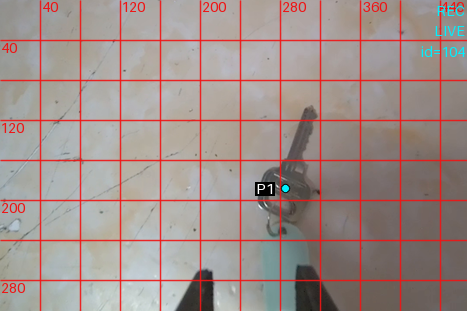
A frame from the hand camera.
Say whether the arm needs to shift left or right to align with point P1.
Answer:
Right
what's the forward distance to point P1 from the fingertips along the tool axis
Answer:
54 millimeters
